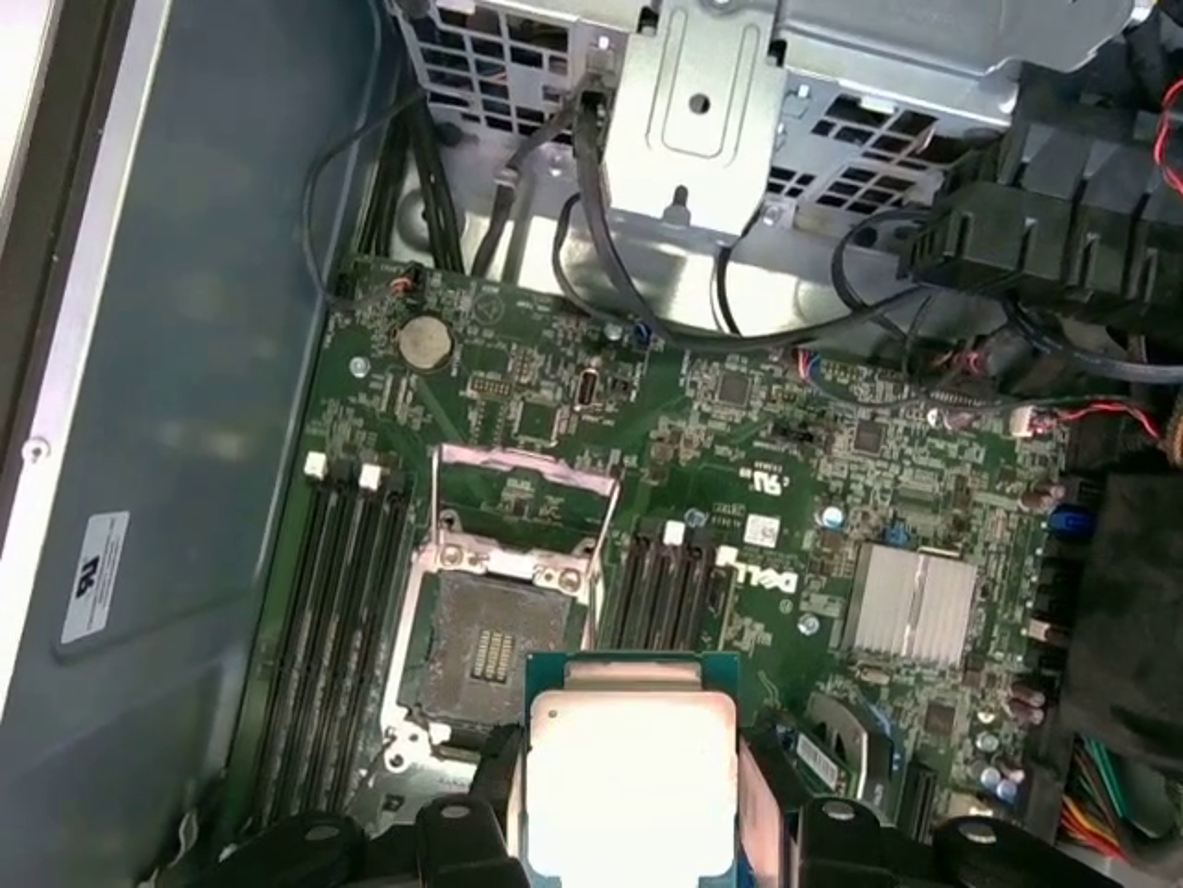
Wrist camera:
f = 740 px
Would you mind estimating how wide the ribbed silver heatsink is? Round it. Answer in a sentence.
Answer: The true width of the ribbed silver heatsink is 2 inches.
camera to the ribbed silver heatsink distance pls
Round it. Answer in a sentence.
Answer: Seen from the camera, the ribbed silver heatsink lies at a depth of 11 inches.
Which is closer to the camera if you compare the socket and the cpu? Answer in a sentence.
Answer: Weighing the socket against the cpu for camera distance, the nearer is the cpu.
